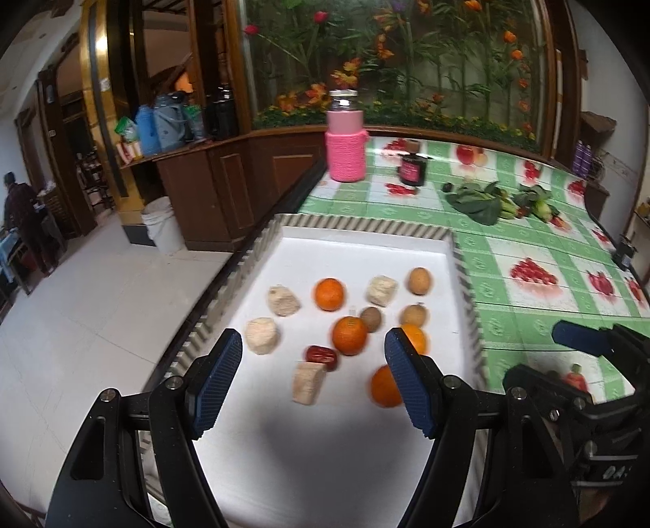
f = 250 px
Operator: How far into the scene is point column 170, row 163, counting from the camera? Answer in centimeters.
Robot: 124.5 centimetres
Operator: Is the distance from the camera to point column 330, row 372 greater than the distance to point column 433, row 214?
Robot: No
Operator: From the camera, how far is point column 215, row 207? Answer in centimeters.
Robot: 141.4 centimetres
